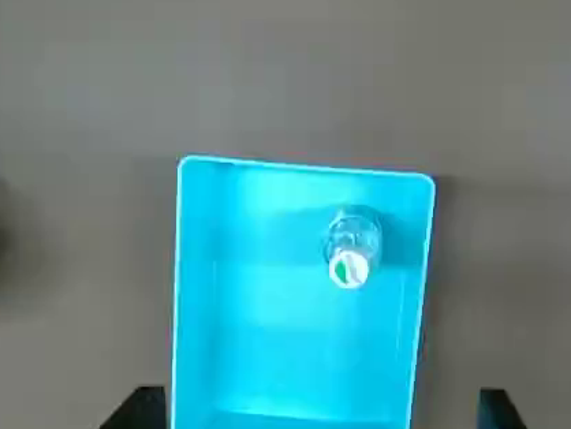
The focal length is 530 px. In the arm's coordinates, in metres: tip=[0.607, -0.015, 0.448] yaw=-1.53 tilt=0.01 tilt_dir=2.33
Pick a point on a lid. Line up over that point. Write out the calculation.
Lid: at (349, 265)
Where the gripper would land: (353, 228)
Gap right in the image ≈ -0.002 m
Gap up in the image ≈ -0.018 m
Image right, in the arm's axes = (cos(yaw), sin(yaw)) = (cos(-1.53), sin(-1.53)) = (0.041, -0.999)
Image up, in the arm's axes = (-sin(yaw), cos(yaw)) = (0.999, 0.041)
Move = gap right · image right + gap up · image up = -0.002 · (0.041, -0.999) + (-0.018) · (0.999, 0.041) = (-0.018, 0.001) m
Target = tip + move = (0.607, -0.015) + (-0.018, 0.001) = (0.589, -0.014) m
Length of the move = √((-0.018)² + 0.001²) = 0.018 m
Lined up before moving (within 0.02 m)? 0.018 < 0.02, so yes
